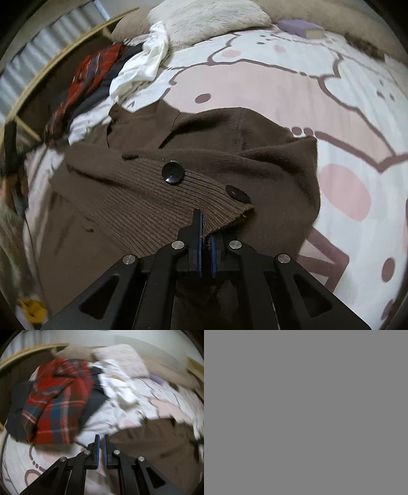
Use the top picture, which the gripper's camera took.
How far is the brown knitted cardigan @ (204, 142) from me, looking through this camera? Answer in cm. 15.3 centimeters
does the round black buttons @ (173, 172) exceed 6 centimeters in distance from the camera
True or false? True
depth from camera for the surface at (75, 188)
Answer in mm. 180 millimeters
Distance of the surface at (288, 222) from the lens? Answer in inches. 3.7 inches
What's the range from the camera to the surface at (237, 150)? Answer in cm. 13.2 centimeters
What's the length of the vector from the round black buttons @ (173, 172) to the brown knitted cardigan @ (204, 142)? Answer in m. 0.047 meters
